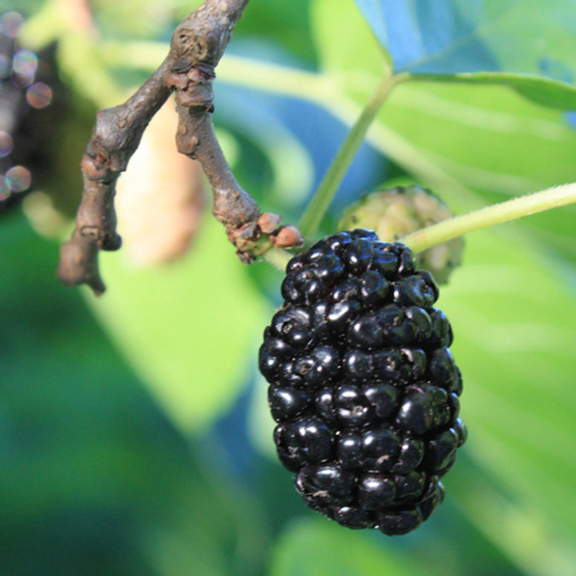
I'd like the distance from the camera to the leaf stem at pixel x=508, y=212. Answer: 10.0 centimetres
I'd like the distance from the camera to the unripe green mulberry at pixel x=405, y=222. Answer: 11.2 centimetres
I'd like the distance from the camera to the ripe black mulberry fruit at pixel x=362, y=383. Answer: 9.6 centimetres
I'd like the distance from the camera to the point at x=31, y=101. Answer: 14.3 centimetres
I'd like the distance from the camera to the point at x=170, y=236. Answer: 15.9 centimetres
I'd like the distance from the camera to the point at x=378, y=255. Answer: 9.8 centimetres
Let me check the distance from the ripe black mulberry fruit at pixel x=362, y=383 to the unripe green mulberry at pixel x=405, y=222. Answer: 2.1 centimetres
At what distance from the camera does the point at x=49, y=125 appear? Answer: 14.5 centimetres
